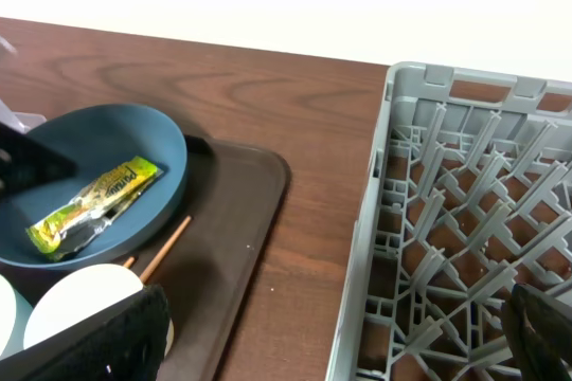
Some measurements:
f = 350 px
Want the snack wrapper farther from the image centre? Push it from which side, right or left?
right
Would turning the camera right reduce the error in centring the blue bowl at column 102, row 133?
no
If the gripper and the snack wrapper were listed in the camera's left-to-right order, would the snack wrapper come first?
yes
